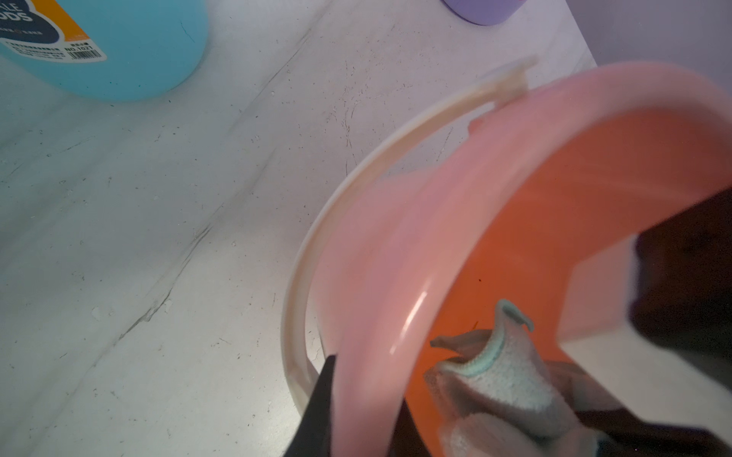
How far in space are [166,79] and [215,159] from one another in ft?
0.257

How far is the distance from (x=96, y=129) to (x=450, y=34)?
17.49 inches

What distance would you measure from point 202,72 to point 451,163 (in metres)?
0.324

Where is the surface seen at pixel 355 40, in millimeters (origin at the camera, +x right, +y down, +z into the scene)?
(-8, -226, 334)

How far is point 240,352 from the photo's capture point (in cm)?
25.2

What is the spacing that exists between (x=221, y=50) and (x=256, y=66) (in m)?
0.039

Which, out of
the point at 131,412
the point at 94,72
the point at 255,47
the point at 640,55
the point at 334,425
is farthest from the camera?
the point at 640,55

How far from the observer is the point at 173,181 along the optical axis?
25.8cm

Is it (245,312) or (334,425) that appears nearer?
(334,425)

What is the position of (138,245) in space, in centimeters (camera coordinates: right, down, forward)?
(-21.1, 1.7, 24.3)

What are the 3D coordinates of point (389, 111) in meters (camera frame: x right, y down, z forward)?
(0.036, -0.138, 0.331)

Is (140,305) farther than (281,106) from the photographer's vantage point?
No

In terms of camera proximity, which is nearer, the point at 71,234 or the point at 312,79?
the point at 71,234

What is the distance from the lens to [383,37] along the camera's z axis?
13.59 inches

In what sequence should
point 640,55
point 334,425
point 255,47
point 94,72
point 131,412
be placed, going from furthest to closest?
point 640,55, point 255,47, point 131,412, point 94,72, point 334,425

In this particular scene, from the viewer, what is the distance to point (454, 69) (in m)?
0.368

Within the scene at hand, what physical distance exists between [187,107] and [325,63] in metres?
0.164

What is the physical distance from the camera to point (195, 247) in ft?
0.835

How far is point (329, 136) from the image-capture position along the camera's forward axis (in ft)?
1.004

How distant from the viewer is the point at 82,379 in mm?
219

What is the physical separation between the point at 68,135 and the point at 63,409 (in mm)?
228

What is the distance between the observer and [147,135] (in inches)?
10.14

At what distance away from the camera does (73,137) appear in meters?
0.242
